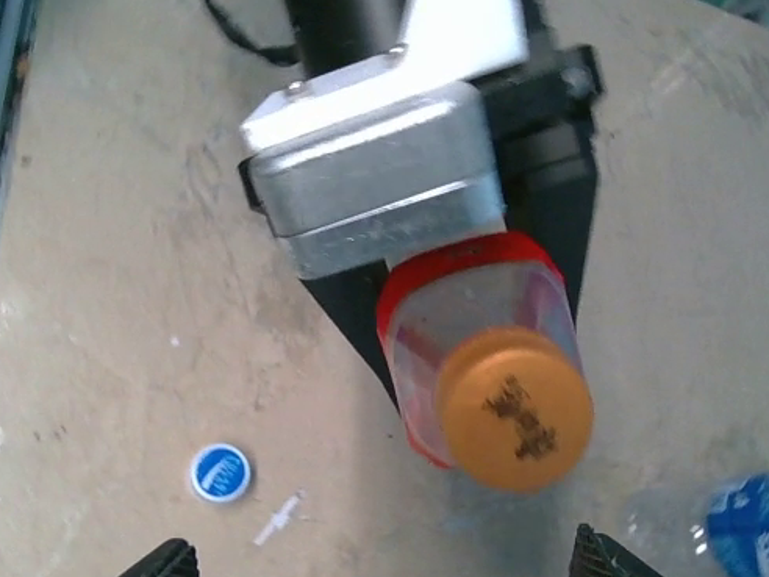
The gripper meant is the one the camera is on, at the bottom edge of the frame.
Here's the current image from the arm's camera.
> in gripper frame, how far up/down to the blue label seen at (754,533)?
15.1 cm down
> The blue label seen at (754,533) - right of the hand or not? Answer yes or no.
yes
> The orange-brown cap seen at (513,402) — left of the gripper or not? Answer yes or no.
no
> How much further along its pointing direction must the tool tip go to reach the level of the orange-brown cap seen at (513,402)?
3.1 cm
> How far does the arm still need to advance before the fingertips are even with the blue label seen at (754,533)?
16.8 cm
